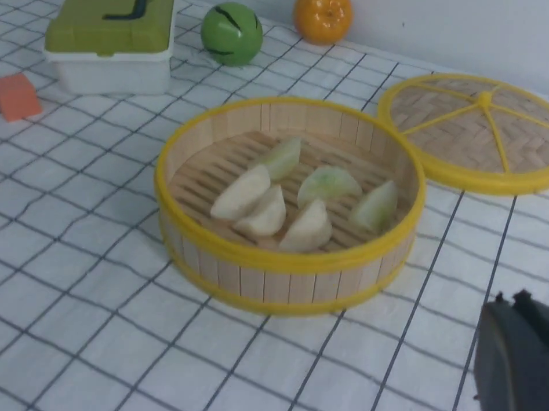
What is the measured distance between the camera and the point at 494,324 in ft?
0.314

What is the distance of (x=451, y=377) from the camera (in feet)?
1.171

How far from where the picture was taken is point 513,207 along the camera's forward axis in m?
0.498

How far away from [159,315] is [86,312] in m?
0.052

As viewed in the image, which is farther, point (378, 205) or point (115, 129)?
point (115, 129)

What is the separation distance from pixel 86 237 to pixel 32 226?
4.8cm

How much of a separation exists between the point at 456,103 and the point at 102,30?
0.388 m

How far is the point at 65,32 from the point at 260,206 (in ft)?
0.969

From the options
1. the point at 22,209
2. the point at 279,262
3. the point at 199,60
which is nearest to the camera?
the point at 279,262

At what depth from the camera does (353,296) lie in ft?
1.274

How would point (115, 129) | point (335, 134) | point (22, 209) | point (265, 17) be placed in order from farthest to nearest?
point (265, 17)
point (115, 129)
point (335, 134)
point (22, 209)

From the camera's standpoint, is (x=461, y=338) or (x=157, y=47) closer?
(x=461, y=338)

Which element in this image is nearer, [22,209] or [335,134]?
[22,209]

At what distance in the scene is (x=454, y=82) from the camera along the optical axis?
0.627 metres

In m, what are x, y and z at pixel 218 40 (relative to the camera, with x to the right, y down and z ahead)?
(-0.067, -0.200, 0.648)

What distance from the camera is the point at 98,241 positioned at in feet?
1.459

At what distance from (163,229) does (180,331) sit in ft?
0.284

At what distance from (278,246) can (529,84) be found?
0.477 m

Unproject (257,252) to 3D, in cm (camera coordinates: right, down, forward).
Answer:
(-1.1, 3.2, 35.4)

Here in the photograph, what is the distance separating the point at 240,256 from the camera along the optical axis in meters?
0.357

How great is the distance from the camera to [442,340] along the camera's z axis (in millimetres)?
380

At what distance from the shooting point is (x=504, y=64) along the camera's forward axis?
68.9cm

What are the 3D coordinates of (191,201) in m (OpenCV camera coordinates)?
(-0.070, -0.003, 0.448)
